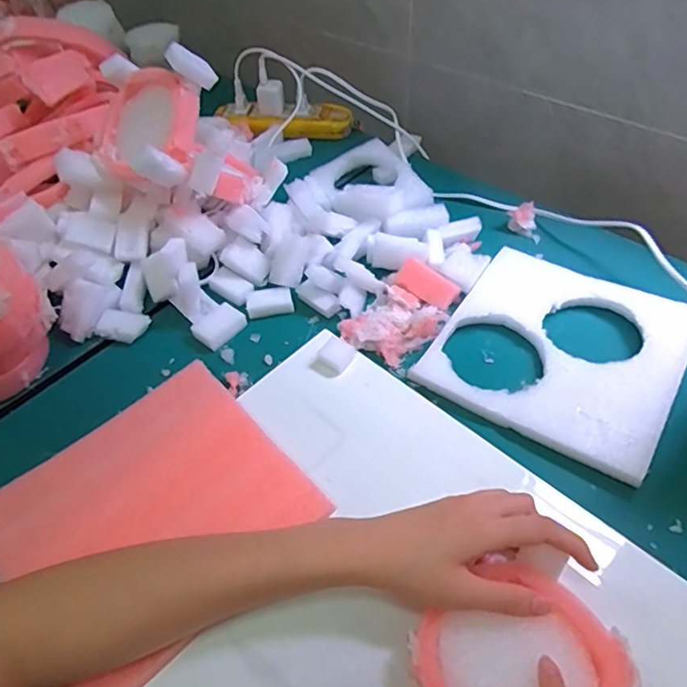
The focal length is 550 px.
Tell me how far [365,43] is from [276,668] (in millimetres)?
802

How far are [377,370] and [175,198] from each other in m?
0.277

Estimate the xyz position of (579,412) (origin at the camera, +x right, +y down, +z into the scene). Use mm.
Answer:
(173, 51, 419)

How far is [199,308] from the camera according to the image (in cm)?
50.9

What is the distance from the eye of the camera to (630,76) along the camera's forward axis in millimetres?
597

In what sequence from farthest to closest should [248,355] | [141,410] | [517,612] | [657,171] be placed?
[657,171] → [248,355] → [141,410] → [517,612]

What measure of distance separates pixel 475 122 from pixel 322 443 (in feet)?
1.802

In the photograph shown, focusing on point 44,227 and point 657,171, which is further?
point 657,171

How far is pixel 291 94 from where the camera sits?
2.299ft

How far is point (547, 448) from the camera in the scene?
41.4cm

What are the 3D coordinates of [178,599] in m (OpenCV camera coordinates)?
(-0.090, 0.139, 0.295)

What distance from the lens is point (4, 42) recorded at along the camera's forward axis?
1.955ft

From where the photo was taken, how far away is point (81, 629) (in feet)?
0.930

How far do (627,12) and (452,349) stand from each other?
39.0cm

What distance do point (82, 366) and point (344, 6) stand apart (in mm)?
639

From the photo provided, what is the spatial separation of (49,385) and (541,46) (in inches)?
25.29

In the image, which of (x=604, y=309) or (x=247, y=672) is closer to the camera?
(x=247, y=672)

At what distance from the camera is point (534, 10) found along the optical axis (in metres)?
0.630

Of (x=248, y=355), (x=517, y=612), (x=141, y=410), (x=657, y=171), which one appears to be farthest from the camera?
(x=657, y=171)

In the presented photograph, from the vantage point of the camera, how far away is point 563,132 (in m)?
0.686

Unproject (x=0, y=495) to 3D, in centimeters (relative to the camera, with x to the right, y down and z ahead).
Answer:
(-24.6, 10.9, 38.1)

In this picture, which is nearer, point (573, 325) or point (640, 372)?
point (640, 372)

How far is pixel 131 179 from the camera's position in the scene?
0.519 m
